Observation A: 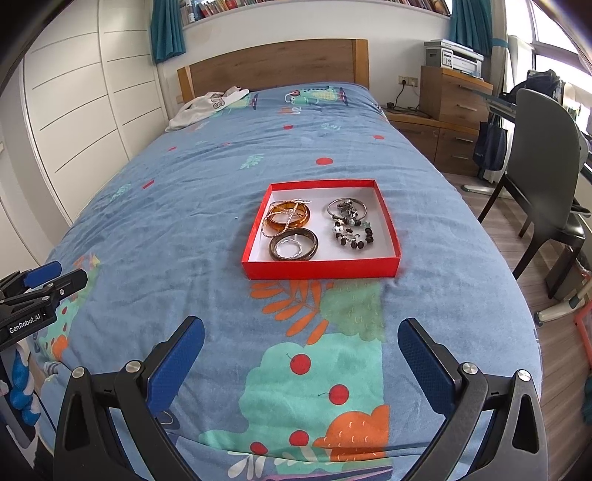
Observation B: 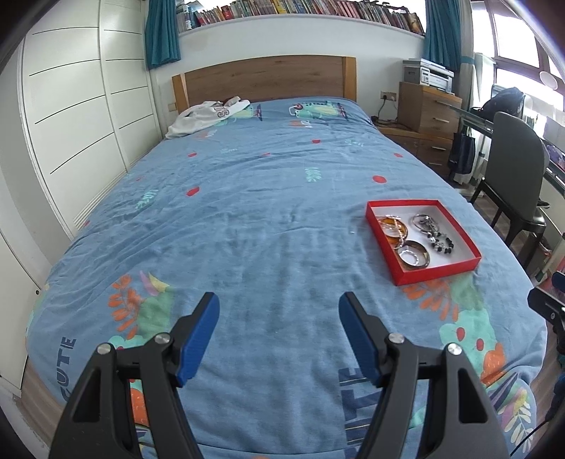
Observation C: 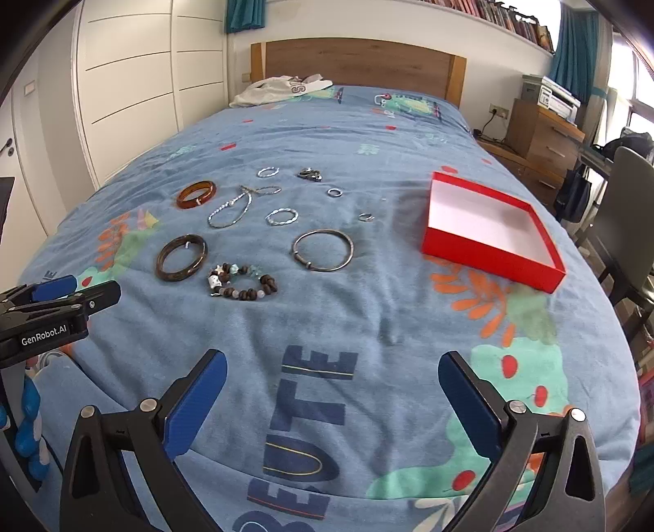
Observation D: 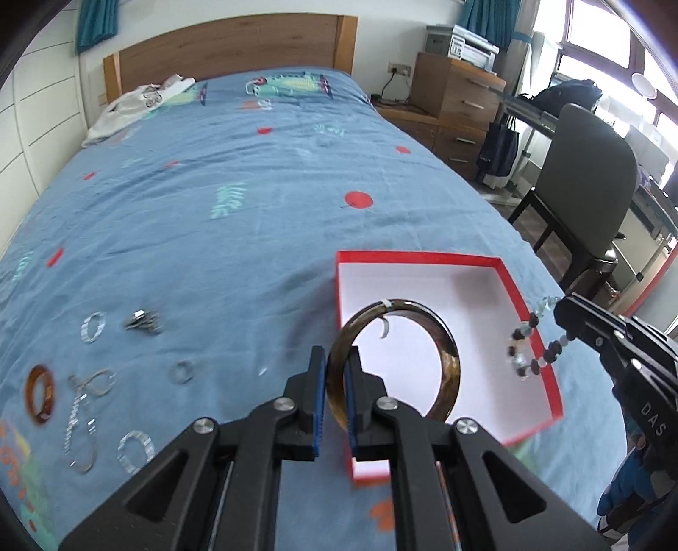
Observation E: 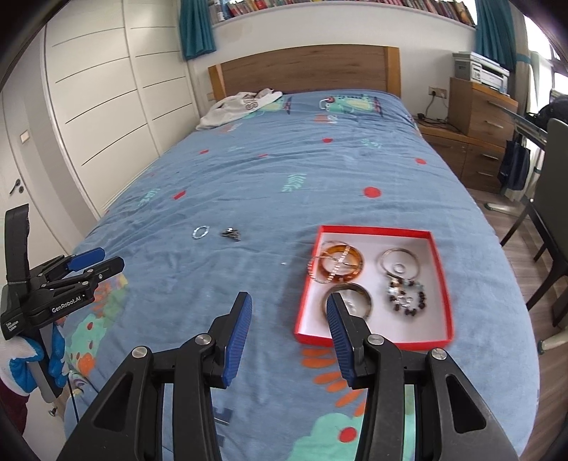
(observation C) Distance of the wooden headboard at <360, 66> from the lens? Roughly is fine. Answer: The wooden headboard at <360, 66> sits about 128 cm away.
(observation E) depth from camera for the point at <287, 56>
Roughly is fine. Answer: About 125 cm from the camera.
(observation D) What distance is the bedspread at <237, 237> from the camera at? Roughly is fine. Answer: It's about 31 cm away.
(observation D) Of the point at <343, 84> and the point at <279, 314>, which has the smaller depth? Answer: The point at <279, 314> is nearer.
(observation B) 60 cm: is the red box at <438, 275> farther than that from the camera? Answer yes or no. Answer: no
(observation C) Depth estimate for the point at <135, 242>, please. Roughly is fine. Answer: 29 cm or so.
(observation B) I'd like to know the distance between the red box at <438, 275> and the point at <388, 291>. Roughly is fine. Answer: Around 11 cm.
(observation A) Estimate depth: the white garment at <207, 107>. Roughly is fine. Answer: Depth: 121 cm.
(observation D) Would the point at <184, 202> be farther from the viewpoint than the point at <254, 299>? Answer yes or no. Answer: yes
